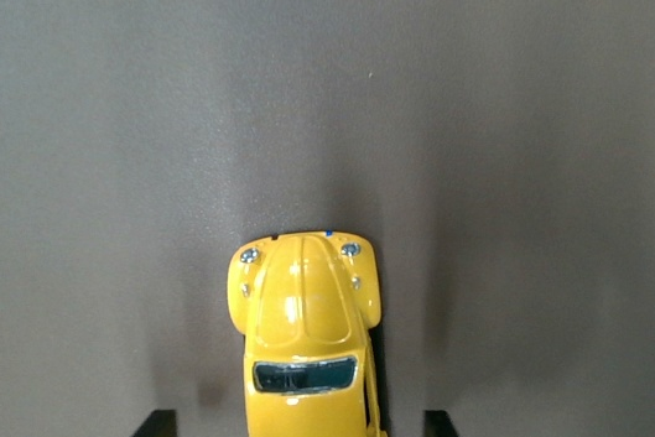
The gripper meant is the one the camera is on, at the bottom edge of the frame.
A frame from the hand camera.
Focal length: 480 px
**Question:** Please state the horizontal and vertical adjustment that aligns the gripper's axis with the car at pixel x=307, y=379. (Unit: inches) Round it.
**Answer:** right: 0 inches / up: 1 inch

